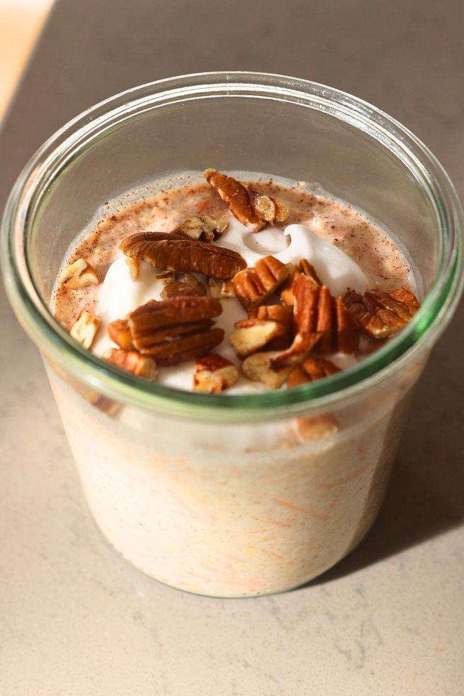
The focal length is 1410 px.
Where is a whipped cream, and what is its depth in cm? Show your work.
Pixel: (253, 251)
Opposite edges: (102, 322), (348, 258)
Size in the image = √((348 - 102)² + (322 - 258)²) = 254 px
True size ≈ 5.7 cm
Depth = focal length · true size / size in the image = 1410 · 5.7 / 254 = 31.6 cm
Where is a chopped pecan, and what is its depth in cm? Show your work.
Pixel: (182, 254)
Opposite edges: (121, 243), (244, 266)
Size in the image = √((244 - 121)² + (266 - 243)²) = 125 px
True size ≈ 2.8 cm
Depth = focal length · true size / size in the image = 1410 · 2.8 / 125 = 31.6 cm
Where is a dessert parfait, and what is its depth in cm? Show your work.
Pixel: (234, 339)
Opposite edges: (234, 175), (234, 593)
Size in the image = 593 - 175 = 418 px
True size ≈ 9.2 cm
Depth = focal length · true size / size in the image = 1410 · 9.2 / 418 = 31.0 cm
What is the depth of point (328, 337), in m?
0.293
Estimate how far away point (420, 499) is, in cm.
36.5
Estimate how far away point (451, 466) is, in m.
0.371
